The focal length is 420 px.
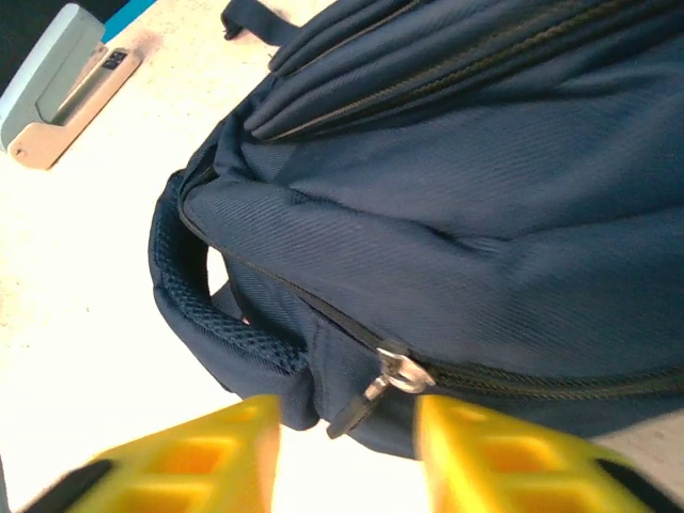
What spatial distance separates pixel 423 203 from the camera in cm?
8.8

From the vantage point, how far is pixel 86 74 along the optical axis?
0.40 meters

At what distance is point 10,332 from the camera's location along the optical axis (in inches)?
12.02

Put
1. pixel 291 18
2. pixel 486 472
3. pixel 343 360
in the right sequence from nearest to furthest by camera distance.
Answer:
pixel 486 472 < pixel 343 360 < pixel 291 18

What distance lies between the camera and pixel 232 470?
6.2cm

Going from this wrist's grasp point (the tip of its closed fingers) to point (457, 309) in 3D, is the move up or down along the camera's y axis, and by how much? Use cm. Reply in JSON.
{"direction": "up", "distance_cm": 2.5}

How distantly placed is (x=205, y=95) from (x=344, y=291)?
0.31 meters

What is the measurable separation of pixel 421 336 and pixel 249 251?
0.161 ft

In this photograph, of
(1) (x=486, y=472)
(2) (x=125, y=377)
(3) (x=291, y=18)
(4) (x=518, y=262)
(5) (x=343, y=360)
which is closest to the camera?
(1) (x=486, y=472)

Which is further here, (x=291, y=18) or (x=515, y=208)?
(x=291, y=18)

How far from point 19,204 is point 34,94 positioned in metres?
0.10

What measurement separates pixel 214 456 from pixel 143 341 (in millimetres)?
213

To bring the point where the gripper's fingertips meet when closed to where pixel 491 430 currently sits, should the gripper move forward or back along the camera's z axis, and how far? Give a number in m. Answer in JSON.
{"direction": "back", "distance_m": 0.020}

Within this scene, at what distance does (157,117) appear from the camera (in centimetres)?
36.2

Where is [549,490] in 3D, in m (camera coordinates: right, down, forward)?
(0.029, 0.032, 0.058)

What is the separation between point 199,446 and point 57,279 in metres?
0.31

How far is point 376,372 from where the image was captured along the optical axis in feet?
0.36

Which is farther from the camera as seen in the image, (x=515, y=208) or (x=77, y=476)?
(x=515, y=208)

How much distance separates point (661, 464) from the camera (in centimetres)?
14.9

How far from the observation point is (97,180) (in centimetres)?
35.2

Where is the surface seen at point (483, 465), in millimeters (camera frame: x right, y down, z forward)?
(21, 31, 62)

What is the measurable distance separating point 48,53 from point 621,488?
1.551ft

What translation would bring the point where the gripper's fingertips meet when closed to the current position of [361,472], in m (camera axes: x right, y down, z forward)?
(0.007, 0.058, 0.089)

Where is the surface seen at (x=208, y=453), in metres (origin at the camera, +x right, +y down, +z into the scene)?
(-0.023, 0.033, 0.071)

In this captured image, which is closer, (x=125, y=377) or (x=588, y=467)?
(x=588, y=467)

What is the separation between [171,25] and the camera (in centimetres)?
43.2

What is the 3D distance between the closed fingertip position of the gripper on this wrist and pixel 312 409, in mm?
44
